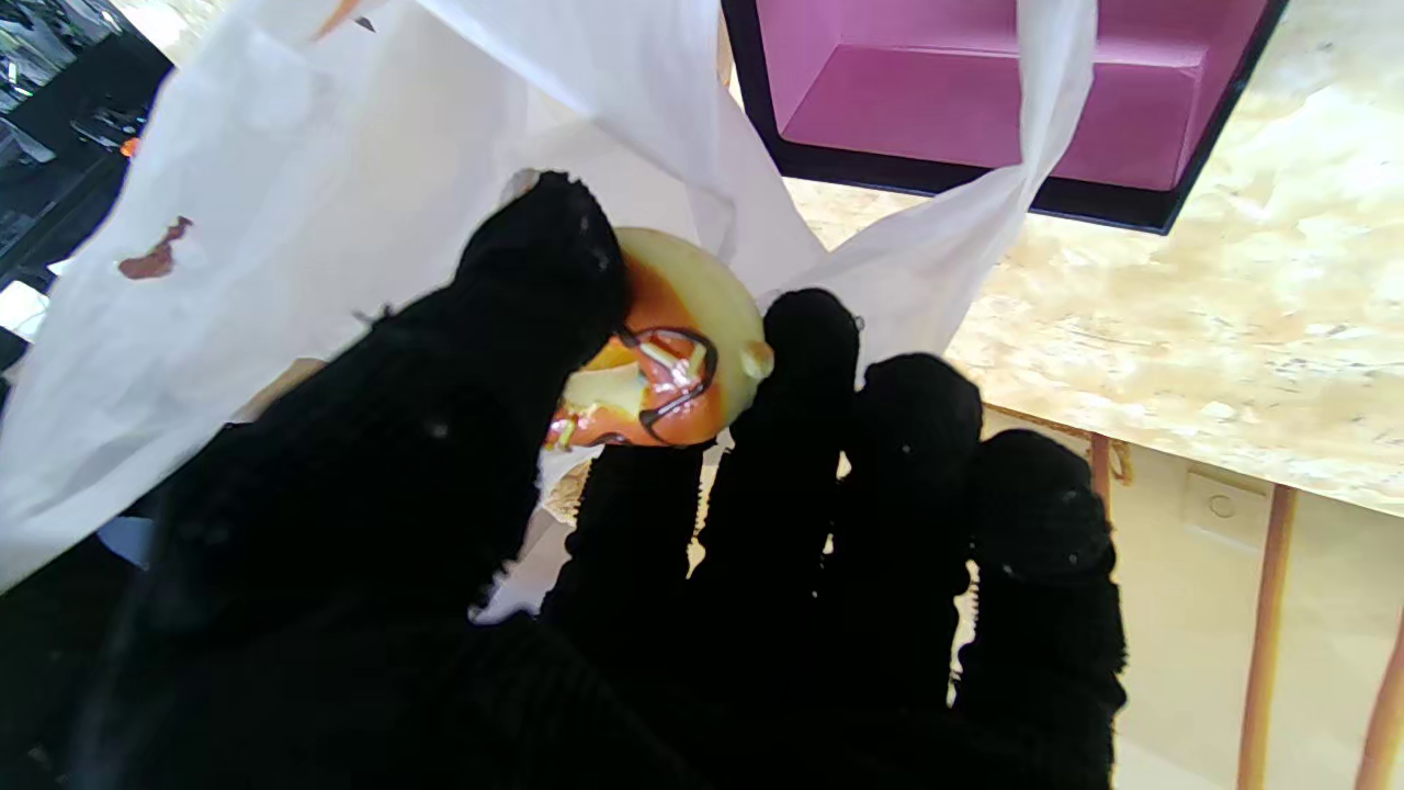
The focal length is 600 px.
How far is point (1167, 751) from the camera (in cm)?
31.4
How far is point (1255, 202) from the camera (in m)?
0.22
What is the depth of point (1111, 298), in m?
0.29
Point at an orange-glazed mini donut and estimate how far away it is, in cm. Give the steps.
Pixel: (660, 391)
Endpoints: (645, 445), (709, 255)
Size in pixels = √((709 - 645)² + (445 - 255)²) = 200 px
Real size ≈ 3.5 cm
Distance from the camera = focal length × real size / size in pixels = 600 × 3.5 / 200 = 10.5 cm
